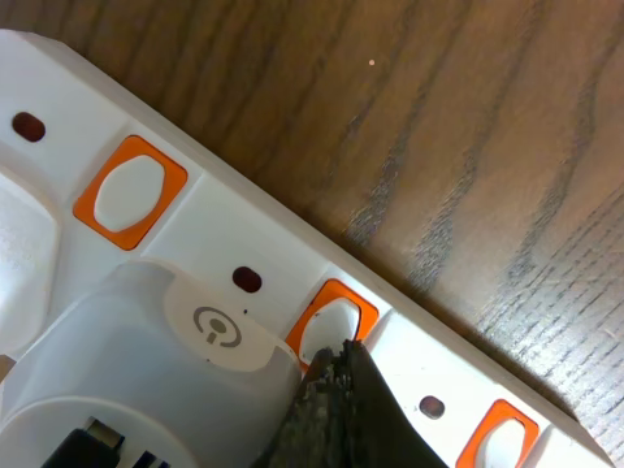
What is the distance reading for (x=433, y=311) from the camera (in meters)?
0.122

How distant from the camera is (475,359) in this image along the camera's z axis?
0.367 feet

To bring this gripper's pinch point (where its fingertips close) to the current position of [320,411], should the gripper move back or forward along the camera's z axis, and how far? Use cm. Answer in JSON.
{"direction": "back", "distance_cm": 2.9}

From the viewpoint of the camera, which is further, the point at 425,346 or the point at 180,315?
the point at 425,346

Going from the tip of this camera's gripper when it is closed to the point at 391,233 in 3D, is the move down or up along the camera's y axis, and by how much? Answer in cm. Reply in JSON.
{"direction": "up", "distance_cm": 3.5}

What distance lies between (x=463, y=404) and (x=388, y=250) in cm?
4.4

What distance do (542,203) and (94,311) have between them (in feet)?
0.357

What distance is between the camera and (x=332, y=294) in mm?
101

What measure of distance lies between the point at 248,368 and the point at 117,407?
2.0 centimetres

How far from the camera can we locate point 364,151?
4.35 inches

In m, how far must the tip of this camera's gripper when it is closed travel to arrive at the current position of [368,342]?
0.016

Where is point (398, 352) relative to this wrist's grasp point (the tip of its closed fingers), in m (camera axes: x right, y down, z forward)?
(0.019, -0.005, 0.008)

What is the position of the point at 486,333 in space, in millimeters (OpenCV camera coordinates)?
(52, 29, 123)

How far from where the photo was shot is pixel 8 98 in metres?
0.088

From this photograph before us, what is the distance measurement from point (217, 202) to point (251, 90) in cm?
3.3

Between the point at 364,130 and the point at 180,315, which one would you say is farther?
the point at 364,130

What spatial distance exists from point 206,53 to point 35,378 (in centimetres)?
8.0

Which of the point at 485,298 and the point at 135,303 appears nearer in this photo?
the point at 135,303

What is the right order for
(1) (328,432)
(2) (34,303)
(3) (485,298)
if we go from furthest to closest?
(3) (485,298), (2) (34,303), (1) (328,432)

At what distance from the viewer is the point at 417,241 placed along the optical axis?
0.382 ft

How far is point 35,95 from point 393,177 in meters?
0.084

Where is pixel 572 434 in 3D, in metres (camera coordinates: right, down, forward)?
(0.072, 0.056, 0.114)

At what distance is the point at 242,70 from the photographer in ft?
0.350

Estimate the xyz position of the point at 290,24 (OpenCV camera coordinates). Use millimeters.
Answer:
(-5, -51, 103)

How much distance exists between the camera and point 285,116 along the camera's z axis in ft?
0.358

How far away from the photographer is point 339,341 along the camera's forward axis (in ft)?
0.332

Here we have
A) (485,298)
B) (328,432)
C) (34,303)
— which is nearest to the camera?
(328,432)
